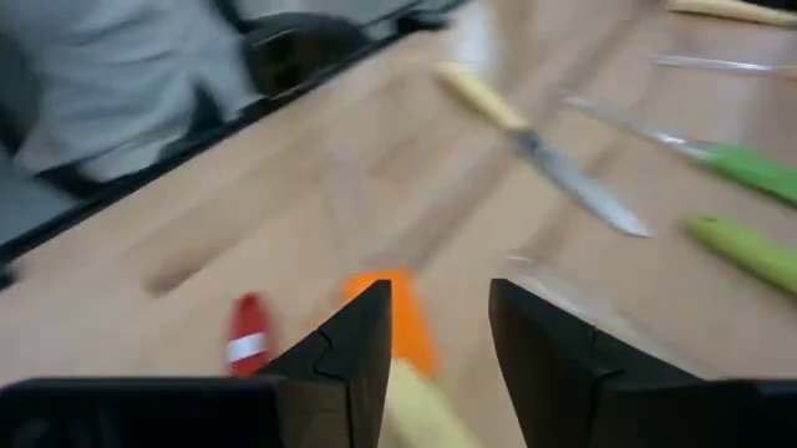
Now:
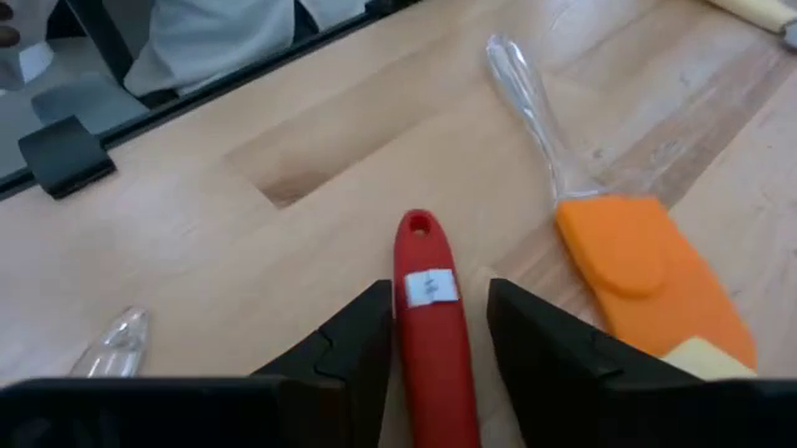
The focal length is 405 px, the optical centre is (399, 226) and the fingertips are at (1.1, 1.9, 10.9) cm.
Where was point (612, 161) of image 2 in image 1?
[392, 240]
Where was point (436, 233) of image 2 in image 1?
[258, 311]
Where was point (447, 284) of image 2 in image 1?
[259, 343]
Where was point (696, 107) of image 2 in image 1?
[450, 196]
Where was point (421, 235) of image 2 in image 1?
[248, 314]
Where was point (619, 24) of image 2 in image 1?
[419, 128]
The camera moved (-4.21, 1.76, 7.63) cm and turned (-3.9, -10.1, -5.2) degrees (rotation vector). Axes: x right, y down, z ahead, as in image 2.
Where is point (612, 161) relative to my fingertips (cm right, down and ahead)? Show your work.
Same point in image 1: (392, 240)
Lens distortion: small
Without the rotation = (392, 240) rotated by (3.9, 10.1, 5.2) degrees = (464, 215)
Parallax in x = 464 − 612 = -148 px
Pixels from centre = 464 − 399 = 65 px
Depth = (focal length × move right − pixels from centre × move ahead) ÷ parallax = (405 × (-4.21) − 65 × 7.63) ÷ (-148) = (-1705.05 − 495.95) ÷ (-148) = -2201 ÷ (-148) = 14.9 cm
Right of the camera = (x − centre x) × depth ÷ focal length = (612 − 399) × 14.9 ÷ 405 = 7.8 cm
Down from the camera = (y − centre y) × depth ÷ focal length = (161 − 226) × 14.9 ÷ 405 = -2.4 cm
From the fingertips = (right, down, depth) − fingertips = (7.8, -2.4, 14.9) − (1.1, 1.9, 10.9) = (6.7, -4.3, 4.0) cm
If I closed now, would that point be between the fingertips? no
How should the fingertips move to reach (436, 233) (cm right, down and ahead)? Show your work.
Same point in image 1: (258, 311)
Lens distortion: small
Without the rotation = (258, 311) rotated by (3.9, 10.1, 5.2) degrees = (330, 270)
Parallax in x = 330 − 436 = -106 px
Pixels from centre = 330 − 399 = -69 px
Depth = (focal length × move right − pixels from centre × move ahead) ÷ parallax = (405 × (-4.21) − (-69) × 7.63) ÷ (-106) = (-1705.05 − (-526.47)) ÷ (-106) = -1178.58 ÷ (-106) = 11.1 cm
Right of the camera = (x − centre x) × depth ÷ focal length = (436 − 399) × 11.1 ÷ 405 = 1.0 cm
Down from the camera = (y − centre y) × depth ÷ focal length = (233 − 226) × 11.1 ÷ 405 = 0.2 cm
From the fingertips = (right, down, depth) − fingertips = (1.0, 0.2, 11.1) − (1.1, 1.9, 10.9) = (-0.1, -1.7, 0.2) cm
If I closed now, would that point be between the fingertips? maybe
